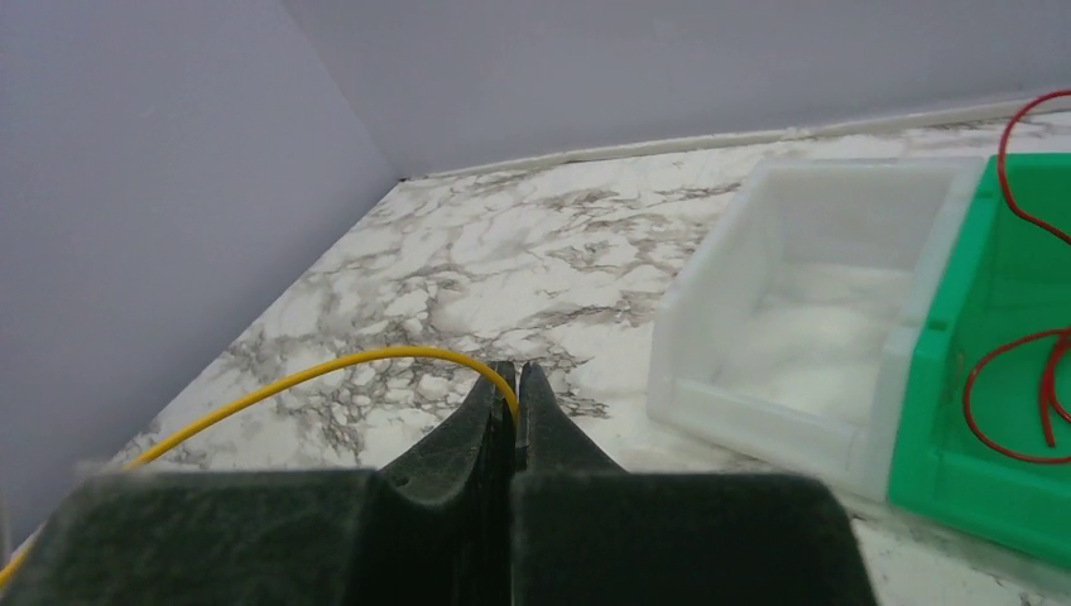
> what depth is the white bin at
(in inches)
About 14.0in.
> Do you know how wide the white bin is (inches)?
Probably around 4.7in.
